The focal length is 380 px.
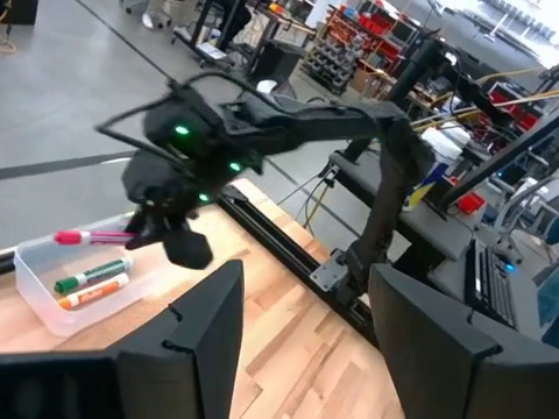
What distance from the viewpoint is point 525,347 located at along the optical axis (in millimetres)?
62

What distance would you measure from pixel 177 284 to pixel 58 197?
1489 millimetres

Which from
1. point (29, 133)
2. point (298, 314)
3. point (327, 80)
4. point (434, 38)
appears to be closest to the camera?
point (298, 314)

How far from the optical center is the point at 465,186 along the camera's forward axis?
100.9cm

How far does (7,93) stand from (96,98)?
556 millimetres

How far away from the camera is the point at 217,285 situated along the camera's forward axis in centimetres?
8.7

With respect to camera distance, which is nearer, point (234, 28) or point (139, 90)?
point (139, 90)

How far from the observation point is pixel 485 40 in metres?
4.59

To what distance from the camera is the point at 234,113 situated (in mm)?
452

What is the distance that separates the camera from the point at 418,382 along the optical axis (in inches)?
3.07

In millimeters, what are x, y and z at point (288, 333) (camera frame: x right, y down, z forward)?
(15, 224, 680)

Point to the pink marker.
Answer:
(92, 238)

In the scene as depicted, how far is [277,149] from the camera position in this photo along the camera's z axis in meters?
0.45

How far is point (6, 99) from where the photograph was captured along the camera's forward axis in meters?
2.17

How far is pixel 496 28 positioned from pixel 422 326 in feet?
18.19

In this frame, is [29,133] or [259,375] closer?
[259,375]

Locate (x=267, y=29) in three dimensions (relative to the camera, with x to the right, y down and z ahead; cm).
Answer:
(-14.1, -202.9, 425.5)

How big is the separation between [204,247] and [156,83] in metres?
3.26
